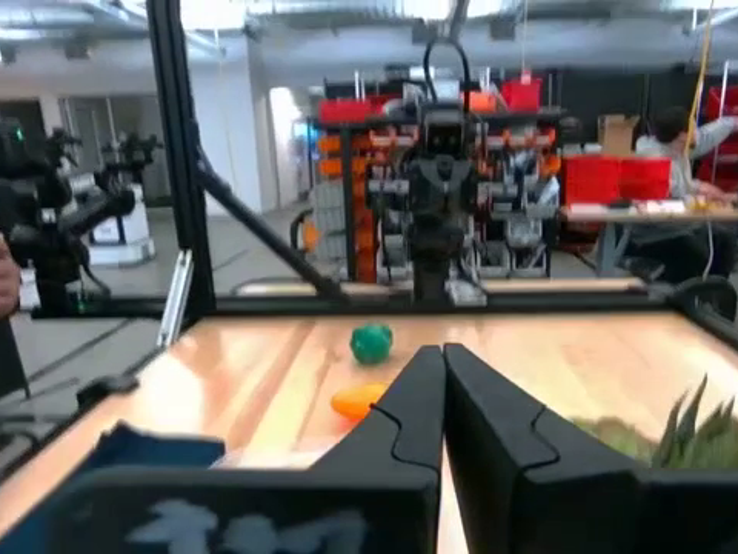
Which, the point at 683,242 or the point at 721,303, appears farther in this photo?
the point at 683,242

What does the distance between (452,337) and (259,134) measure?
4275 millimetres

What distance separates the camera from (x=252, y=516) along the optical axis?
34 millimetres

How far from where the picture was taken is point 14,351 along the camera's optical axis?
2143mm

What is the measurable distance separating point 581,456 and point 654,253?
2.606 meters

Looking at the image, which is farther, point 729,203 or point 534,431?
point 729,203

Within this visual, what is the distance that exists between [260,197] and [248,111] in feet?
2.529

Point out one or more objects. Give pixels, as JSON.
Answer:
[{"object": "carrot", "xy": [355, 403]}]

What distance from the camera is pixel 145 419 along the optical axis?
49.8cm

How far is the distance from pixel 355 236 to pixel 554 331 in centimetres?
170.8

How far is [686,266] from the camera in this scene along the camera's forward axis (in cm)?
225.0

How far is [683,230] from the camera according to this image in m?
2.208

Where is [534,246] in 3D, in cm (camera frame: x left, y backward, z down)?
(-68.2, -200.5, -12.3)

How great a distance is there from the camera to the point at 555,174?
2000mm

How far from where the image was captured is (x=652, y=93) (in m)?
3.590

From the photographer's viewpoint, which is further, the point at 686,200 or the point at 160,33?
the point at 686,200

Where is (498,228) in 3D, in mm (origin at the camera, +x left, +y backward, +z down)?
(-548, -2057, -204)

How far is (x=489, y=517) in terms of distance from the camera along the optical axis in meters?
0.069
